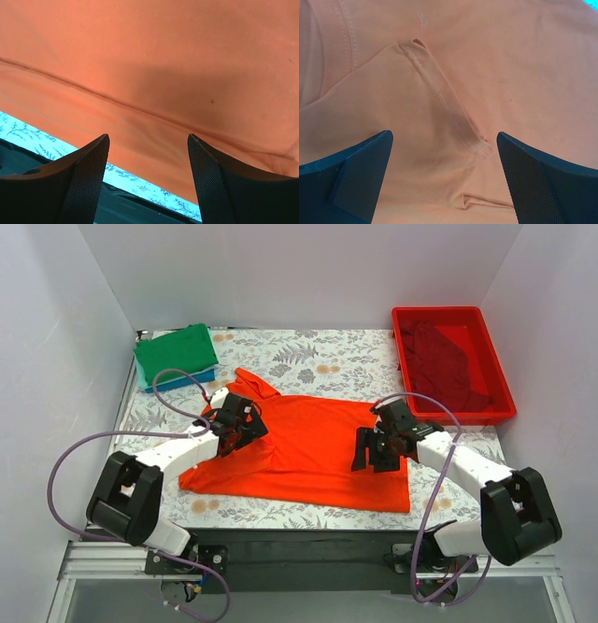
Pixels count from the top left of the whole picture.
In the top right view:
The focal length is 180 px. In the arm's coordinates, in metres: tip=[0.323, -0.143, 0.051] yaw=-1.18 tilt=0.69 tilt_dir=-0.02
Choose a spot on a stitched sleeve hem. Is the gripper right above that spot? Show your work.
Stitched sleeve hem: pixel (453, 123)
Where the gripper would land: (432, 122)
Gap right in the picture ≈ 0.023 m
Gap up in the picture ≈ -0.003 m
Picture right, in the arm's axes = (cos(yaw), sin(yaw)) = (cos(-1.18), sin(-1.18)) = (0.381, -0.925)
Picture up, in the arm's axes = (-sin(yaw), cos(yaw)) = (0.925, 0.381)
Move = gap right · picture right + gap up · picture up = 0.023 · (0.381, -0.925) + (-0.003) · (0.925, 0.381) = (0.006, -0.022) m
New position = tip + move = (0.323, -0.143) + (0.006, -0.022) = (0.329, -0.165) m
Length of the move = √(0.006² + (-0.022)²) = 0.023 m
Lined up (within 0.02 m)? 0.023 ≥ 0.02, so no
